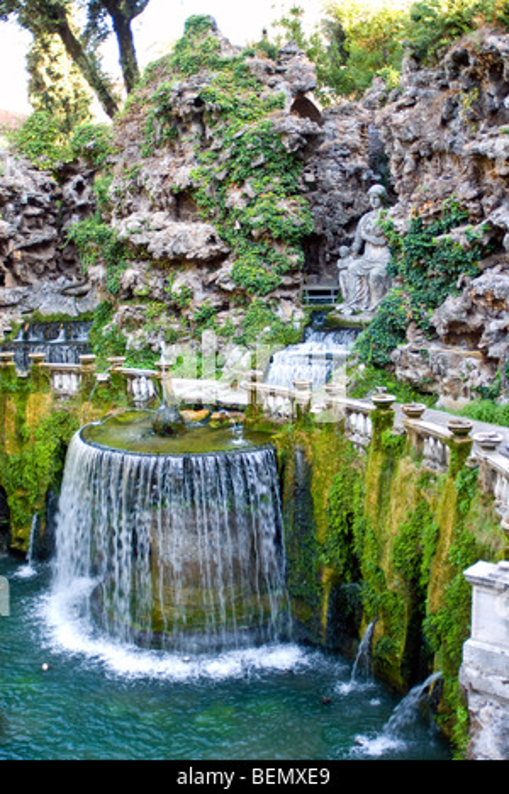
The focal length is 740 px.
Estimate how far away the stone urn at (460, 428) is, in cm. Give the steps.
Edges: (447, 426), (472, 426)
Physical size: about 32.9 cm
Apparent size = 472 - 447 = 25 px
Distance from the camera = focal length * physical size / apparent size = 740 * 32.9 / 25 = 973.8 cm
